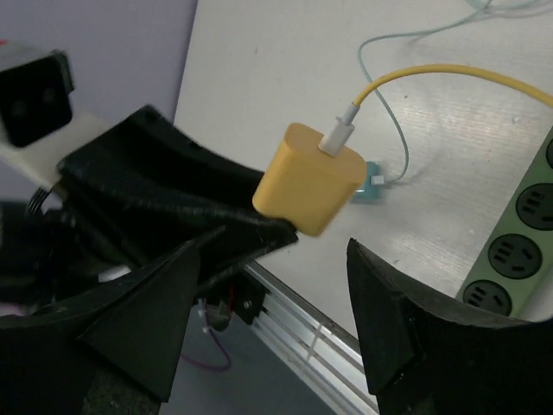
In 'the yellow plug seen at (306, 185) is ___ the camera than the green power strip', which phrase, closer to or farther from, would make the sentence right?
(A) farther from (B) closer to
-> B
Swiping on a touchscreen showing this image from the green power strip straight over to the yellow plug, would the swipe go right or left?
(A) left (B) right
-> A
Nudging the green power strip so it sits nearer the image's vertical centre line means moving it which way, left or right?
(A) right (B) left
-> B
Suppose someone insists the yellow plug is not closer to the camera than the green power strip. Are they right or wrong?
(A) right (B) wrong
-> B
